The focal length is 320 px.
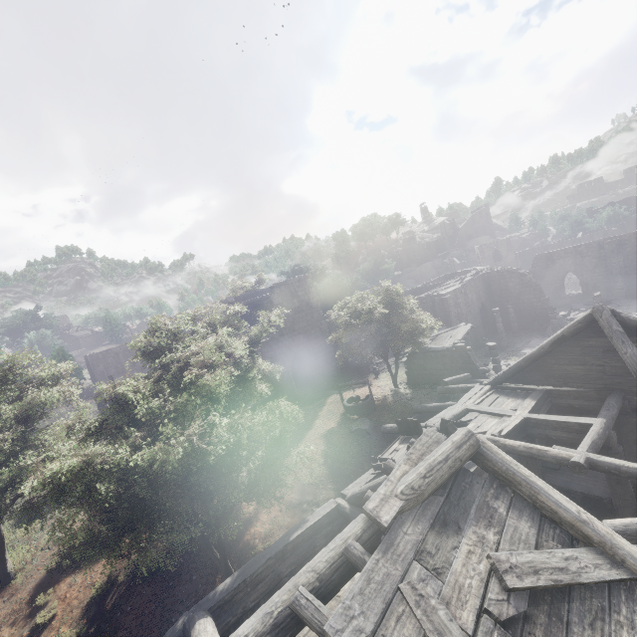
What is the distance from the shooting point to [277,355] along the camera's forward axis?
2444cm

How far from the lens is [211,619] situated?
254 inches

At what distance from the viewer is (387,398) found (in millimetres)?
21375

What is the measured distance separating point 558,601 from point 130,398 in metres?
10.4

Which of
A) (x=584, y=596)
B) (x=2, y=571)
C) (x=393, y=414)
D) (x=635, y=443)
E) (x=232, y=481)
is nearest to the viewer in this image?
(x=584, y=596)

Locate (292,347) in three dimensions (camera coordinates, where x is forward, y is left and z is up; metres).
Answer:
(25.39, 2.10, -2.34)

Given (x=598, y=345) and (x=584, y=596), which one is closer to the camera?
(x=584, y=596)

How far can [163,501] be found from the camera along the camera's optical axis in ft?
28.5

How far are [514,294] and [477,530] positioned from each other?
119 ft

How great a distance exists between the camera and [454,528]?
438 centimetres

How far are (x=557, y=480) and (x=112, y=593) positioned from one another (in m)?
16.9

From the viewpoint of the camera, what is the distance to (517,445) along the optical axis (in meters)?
9.88

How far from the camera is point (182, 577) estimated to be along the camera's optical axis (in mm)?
11375

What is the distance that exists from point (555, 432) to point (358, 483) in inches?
272

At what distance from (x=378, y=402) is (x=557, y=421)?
11.5m

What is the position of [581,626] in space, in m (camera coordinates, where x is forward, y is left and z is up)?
(3.56, -2.94, -3.44)

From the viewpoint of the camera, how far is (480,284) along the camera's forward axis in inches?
1396

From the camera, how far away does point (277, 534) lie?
12.3m

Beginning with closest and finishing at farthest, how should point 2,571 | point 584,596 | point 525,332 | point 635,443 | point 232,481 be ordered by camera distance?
point 584,596, point 232,481, point 635,443, point 2,571, point 525,332

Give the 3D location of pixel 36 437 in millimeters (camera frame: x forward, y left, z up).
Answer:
(13617, 12064, -5085)

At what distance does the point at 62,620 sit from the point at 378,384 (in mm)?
20409

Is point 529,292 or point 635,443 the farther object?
point 529,292

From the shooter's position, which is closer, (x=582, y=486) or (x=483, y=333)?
(x=582, y=486)
